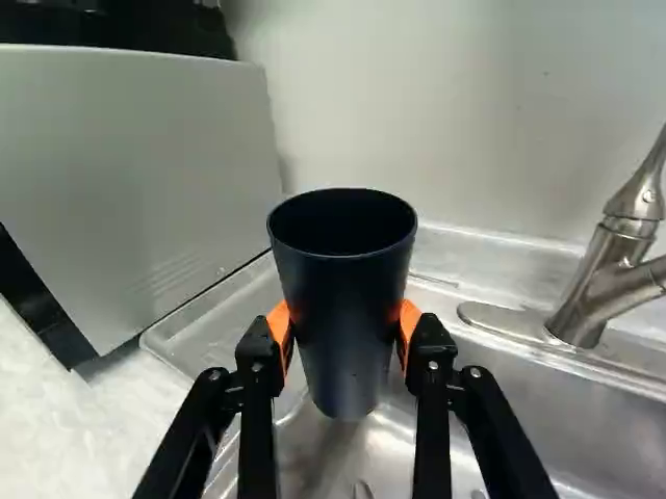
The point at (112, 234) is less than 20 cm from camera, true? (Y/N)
N
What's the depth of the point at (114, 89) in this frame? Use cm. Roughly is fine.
23 cm
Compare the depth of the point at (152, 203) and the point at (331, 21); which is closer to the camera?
the point at (152, 203)
